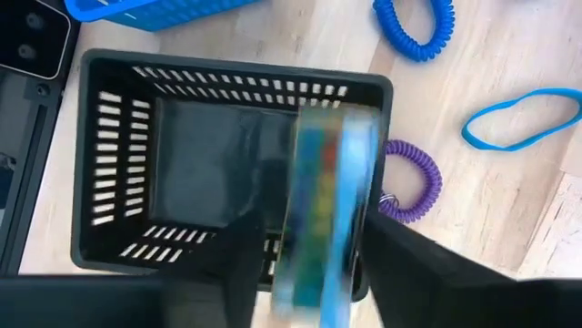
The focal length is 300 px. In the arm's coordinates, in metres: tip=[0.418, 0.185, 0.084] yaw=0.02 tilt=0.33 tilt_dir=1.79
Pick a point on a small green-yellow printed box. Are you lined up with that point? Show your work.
Small green-yellow printed box: at (323, 205)
Spot straight below the gripper: (317, 215)
Error right in the image ≈ 0.001 m
Error up in the image ≈ 0.007 m
Image right, in the arm's axes = (cos(yaw), sin(yaw)) = (cos(0.02), sin(0.02)) = (1.000, 0.020)
Image up, in the arm's axes = (-sin(yaw), cos(yaw)) = (-0.020, 1.000)
Move = error right * image right + error up * image up = 0.001 * (1.000, 0.020) + 0.007 * (-0.020, 1.000) = (0.001, 0.007) m
New position = tip + move = (0.418, 0.185) + (0.001, 0.007) = (0.419, 0.192) m
Length of the move = sqrt(0.001^2 + 0.007^2) = 0.007 m
Lined up (within 0.02 m)? 0.007 < 0.02, so yes
